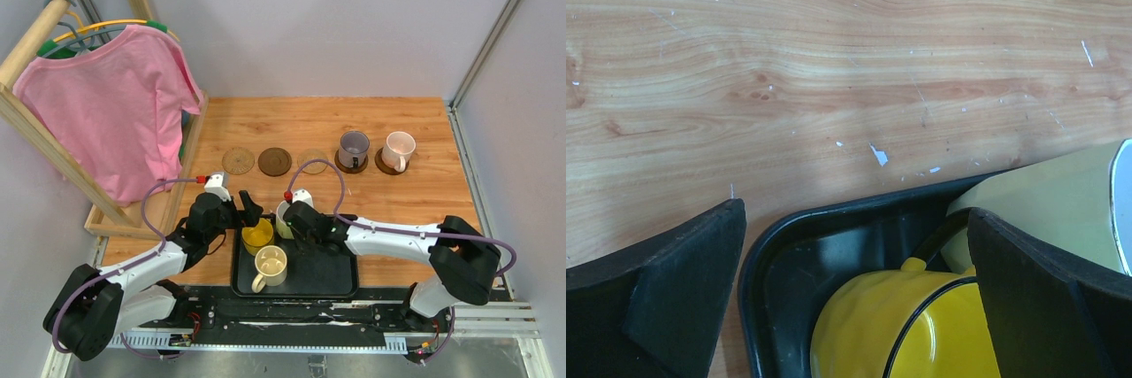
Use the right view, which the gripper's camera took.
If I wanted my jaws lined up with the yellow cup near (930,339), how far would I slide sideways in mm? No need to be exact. For the yellow cup near (930,339): 42 millimeters to the right.
